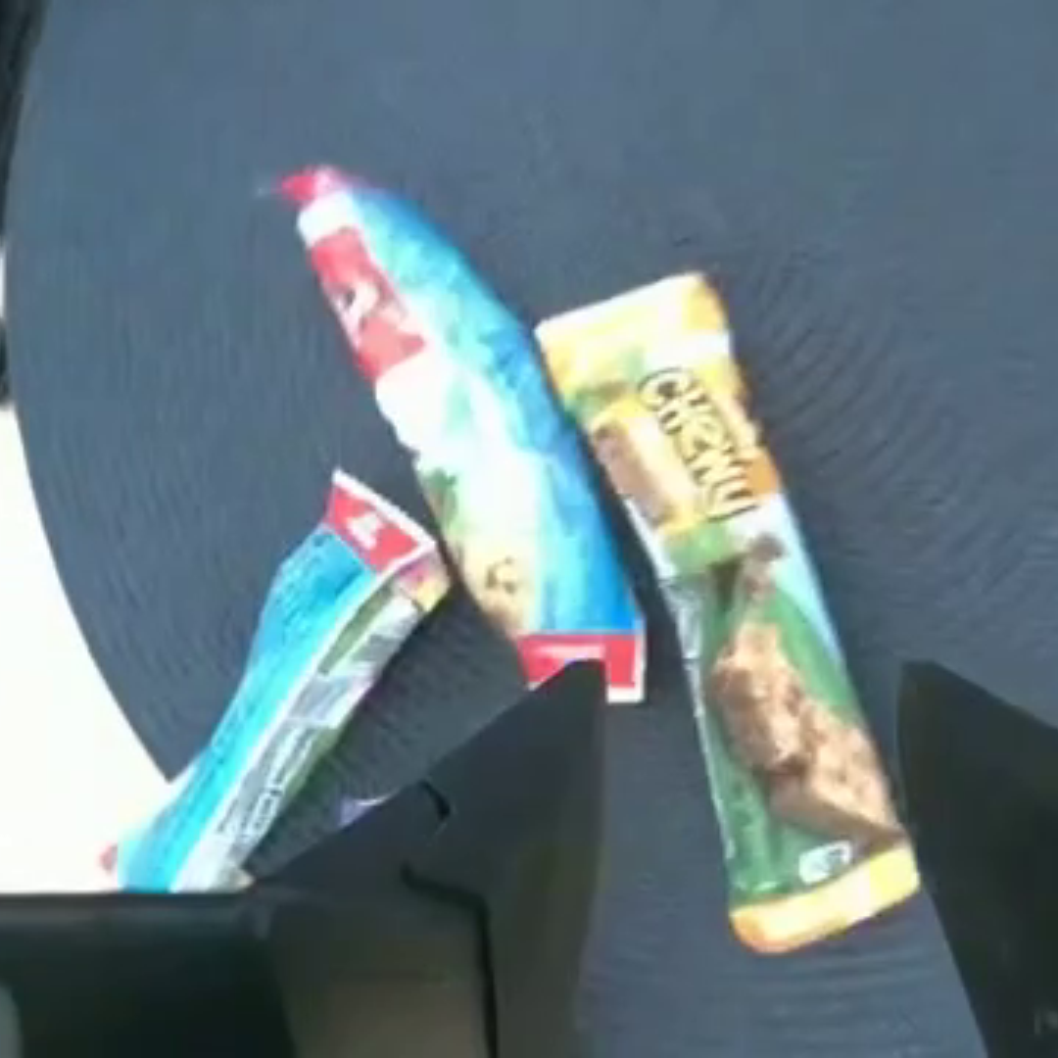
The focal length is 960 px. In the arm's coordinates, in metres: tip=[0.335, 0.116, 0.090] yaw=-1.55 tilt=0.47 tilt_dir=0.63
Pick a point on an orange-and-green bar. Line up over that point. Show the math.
Orange-and-green bar: pixel (742, 636)
Spot straight below the gripper: (830, 638)
Gap right in the image: about -0.017 m
Gap up in the image: about 0.000 m
Image right, in the arm's axes = (cos(yaw), sin(yaw)) = (cos(-1.55), sin(-1.55)) = (0.021, -1.000)
Image up, in the arm's axes = (-sin(yaw), cos(yaw)) = (1.000, 0.021)
Move = gap right * image right + gap up * image up = -0.017 * (0.021, -1.000) + 0.000 * (1.000, 0.021) = (0.000, 0.017) m
Target = tip + move = (0.335, 0.116) + (0.000, 0.017) = (0.335, 0.133) m
Length of the move = sqrt(0.000^2 + 0.017^2) = 0.017 m
Lined up before the move (within 0.02 m)? 0.017 < 0.02, so yes
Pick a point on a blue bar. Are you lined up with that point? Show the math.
Blue bar: pixel (454, 468)
Spot straight below the gripper: (830, 638)
Gap right in the image: about -0.081 m
Gap up in the image: about 0.035 m
Image right, in the arm's axes = (cos(yaw), sin(yaw)) = (cos(-1.55), sin(-1.55)) = (0.021, -1.000)
Image up, in the arm's axes = (-sin(yaw), cos(yaw)) = (1.000, 0.021)
Move = gap right * image right + gap up * image up = -0.081 * (0.021, -1.000) + 0.035 * (1.000, 0.021) = (0.033, 0.082) m
Target = tip + move = (0.335, 0.116) + (0.033, 0.082) = (0.368, 0.198) m
Length of the move = sqrt(0.033^2 + 0.082^2) = 0.088 m
Lined up (within 0.02 m)? 0.088 >= 0.02, so no
